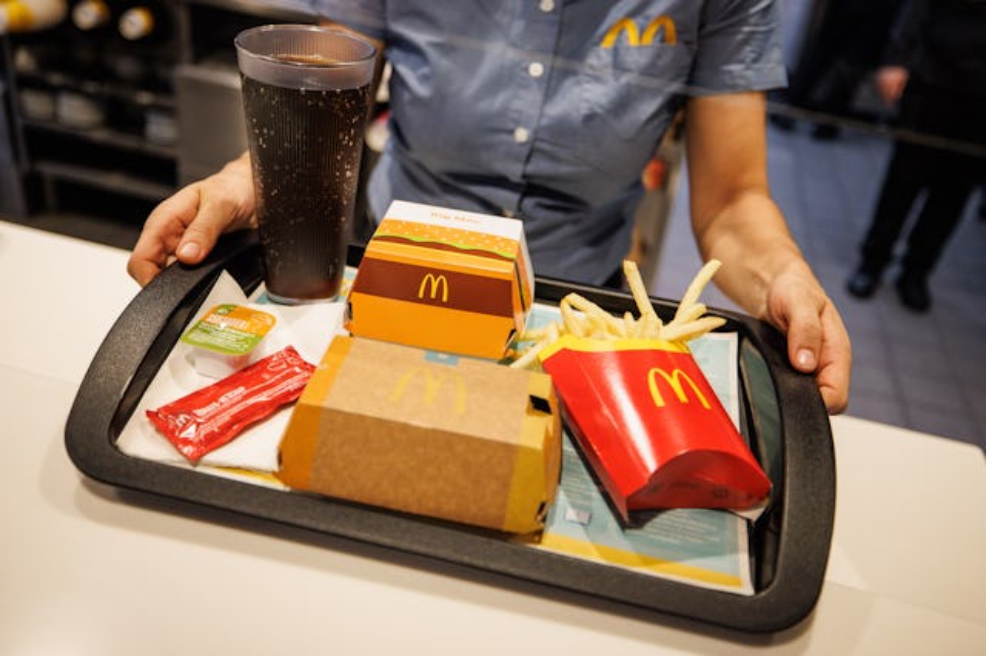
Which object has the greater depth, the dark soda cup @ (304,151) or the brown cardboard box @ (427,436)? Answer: The dark soda cup
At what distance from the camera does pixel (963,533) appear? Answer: ~72.5 cm
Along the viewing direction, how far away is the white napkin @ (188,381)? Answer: ~70.2 cm
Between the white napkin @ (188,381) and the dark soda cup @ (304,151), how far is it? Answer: ~15.1 cm
